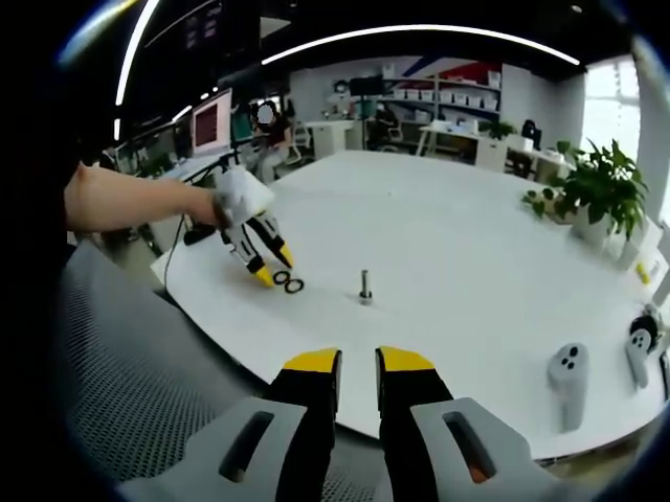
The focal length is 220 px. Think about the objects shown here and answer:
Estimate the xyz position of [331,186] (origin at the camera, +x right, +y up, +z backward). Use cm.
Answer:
(-6.9, 22.1, -74.2)

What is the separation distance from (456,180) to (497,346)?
0.713 m

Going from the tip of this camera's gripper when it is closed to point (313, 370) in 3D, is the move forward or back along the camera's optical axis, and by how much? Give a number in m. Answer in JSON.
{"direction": "back", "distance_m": 0.044}

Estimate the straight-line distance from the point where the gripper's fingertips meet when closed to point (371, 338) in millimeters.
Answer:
168

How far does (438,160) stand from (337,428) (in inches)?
46.32

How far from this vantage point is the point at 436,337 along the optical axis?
0.897 feet

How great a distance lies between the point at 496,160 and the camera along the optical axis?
220.4 centimetres

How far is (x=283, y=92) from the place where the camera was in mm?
4763

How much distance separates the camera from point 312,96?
4972 mm

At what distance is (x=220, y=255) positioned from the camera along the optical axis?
45.6cm

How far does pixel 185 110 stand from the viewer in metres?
3.249

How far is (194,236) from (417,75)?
19.125 feet

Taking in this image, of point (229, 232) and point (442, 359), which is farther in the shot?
point (229, 232)

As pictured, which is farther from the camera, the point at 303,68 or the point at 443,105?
the point at 303,68

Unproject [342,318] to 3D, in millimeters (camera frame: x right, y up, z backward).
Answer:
(-12, -99, -312)

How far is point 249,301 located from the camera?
1.124ft

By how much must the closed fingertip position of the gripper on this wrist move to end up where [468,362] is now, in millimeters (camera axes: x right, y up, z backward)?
(142, -91, -106)

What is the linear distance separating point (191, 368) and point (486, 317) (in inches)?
17.58

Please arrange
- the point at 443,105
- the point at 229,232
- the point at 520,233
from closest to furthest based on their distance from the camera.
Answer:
the point at 229,232 → the point at 520,233 → the point at 443,105

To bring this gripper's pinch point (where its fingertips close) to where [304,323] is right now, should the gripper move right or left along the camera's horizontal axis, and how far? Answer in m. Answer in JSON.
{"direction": "left", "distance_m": 0.080}

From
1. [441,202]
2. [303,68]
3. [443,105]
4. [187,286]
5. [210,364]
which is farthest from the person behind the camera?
[303,68]

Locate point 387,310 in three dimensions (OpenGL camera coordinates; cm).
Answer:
(5.4, -8.9, -31.9)

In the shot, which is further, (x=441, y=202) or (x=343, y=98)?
(x=343, y=98)

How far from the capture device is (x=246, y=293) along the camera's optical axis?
0.359 meters

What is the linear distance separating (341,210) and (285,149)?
2136 millimetres

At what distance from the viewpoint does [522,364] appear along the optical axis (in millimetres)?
209

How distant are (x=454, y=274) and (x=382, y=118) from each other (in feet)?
15.330
